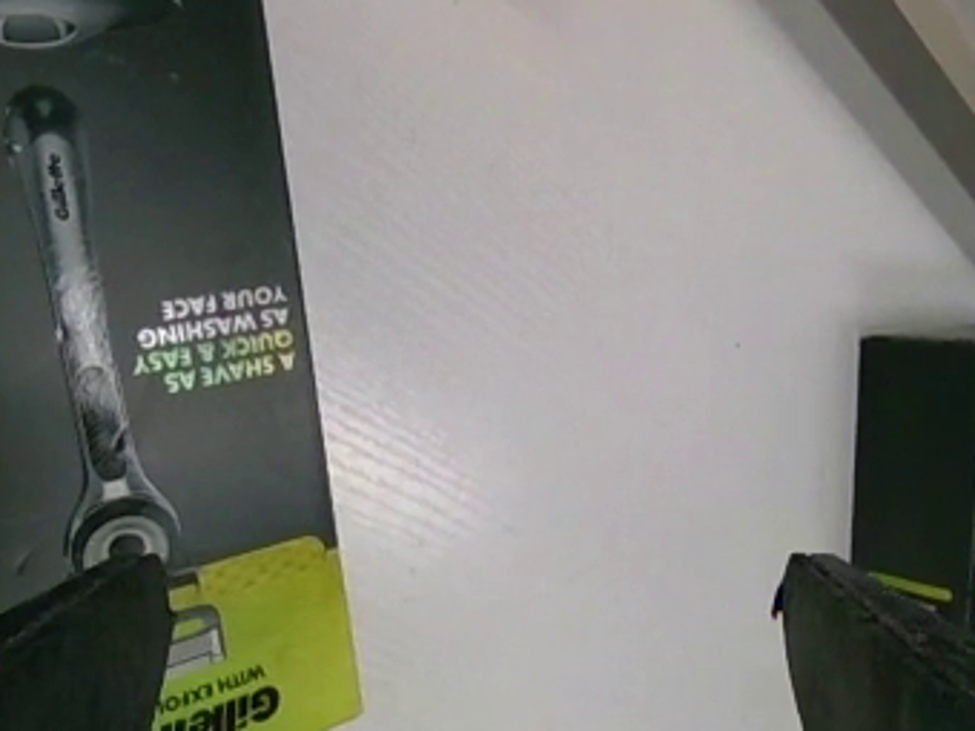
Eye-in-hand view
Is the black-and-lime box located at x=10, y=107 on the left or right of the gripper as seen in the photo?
left

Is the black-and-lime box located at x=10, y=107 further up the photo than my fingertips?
yes

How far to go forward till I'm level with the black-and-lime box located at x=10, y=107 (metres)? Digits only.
0.096

